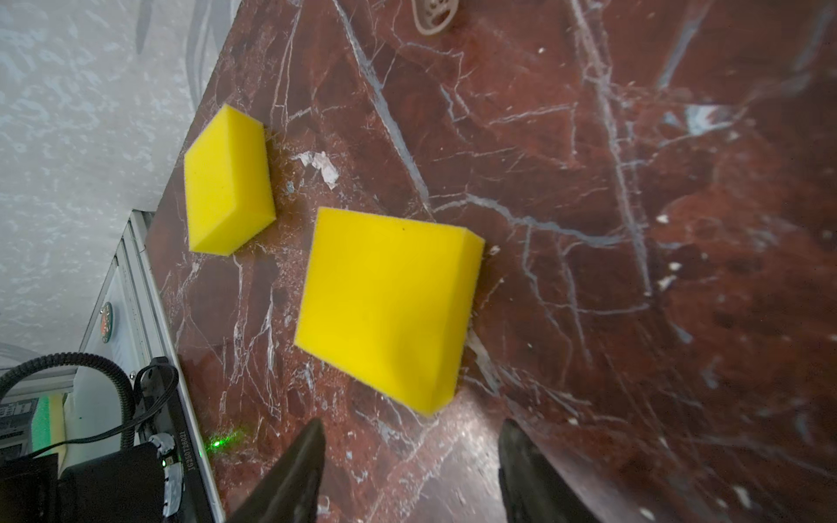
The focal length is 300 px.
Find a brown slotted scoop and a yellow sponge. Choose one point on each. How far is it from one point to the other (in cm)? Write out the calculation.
Brown slotted scoop: at (434, 24), depth ≈ 13.9 cm
Yellow sponge: at (390, 280), depth ≈ 12.9 cm
Gap in the image plane ≈ 11.4 cm
Depth gap = 13.9 - 12.9 = 1.0 cm
Distance = √(gap in the image plane² + depth gap²) = √(11.4² + 1.0²) = 11.4 cm
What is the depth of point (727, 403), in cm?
9.0
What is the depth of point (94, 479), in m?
0.212
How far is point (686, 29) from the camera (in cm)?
10.4
